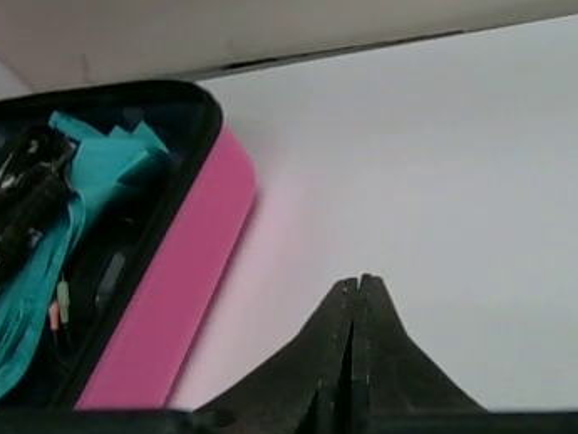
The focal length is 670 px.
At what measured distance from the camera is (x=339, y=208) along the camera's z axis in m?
0.594

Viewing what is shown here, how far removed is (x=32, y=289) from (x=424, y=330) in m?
0.299

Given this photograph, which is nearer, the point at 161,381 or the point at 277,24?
the point at 161,381

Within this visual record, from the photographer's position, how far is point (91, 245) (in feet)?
1.789

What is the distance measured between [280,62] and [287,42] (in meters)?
0.026

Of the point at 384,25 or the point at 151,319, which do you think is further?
the point at 384,25

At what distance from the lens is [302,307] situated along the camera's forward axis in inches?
21.46

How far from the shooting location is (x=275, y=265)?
0.589 meters

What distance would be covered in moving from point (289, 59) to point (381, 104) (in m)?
0.183

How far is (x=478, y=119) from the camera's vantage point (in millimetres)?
579

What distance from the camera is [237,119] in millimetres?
758

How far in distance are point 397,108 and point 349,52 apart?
0.138 metres

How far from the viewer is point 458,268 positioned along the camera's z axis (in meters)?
0.494

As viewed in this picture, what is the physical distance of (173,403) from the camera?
1.801ft

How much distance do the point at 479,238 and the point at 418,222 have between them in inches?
2.31

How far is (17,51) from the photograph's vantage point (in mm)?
943

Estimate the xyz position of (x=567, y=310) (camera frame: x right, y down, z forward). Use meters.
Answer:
(0.188, 0.064, 0.430)

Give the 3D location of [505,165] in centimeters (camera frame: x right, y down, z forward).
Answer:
(17.9, -4.3, 53.2)

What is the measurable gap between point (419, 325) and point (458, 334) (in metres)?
0.031

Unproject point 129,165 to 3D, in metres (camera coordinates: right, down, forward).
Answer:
(-0.125, -0.042, 0.552)
